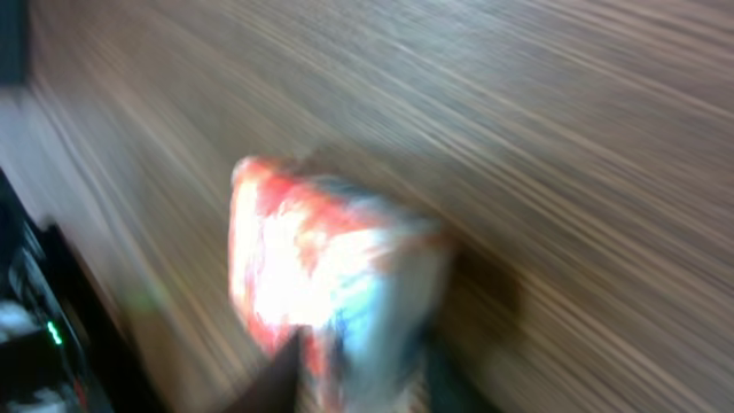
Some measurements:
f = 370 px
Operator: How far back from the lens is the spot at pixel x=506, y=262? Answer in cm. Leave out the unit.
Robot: 9.9
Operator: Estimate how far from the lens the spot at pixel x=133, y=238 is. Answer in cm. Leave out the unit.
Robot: 25.7
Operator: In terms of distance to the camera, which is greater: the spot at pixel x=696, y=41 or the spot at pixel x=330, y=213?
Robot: spot at pixel x=330, y=213
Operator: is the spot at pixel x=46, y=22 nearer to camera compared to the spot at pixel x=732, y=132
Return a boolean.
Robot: False
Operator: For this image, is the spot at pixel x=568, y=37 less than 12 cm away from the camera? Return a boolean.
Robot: True
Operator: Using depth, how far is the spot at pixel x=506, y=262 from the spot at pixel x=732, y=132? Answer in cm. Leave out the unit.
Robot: 5.2
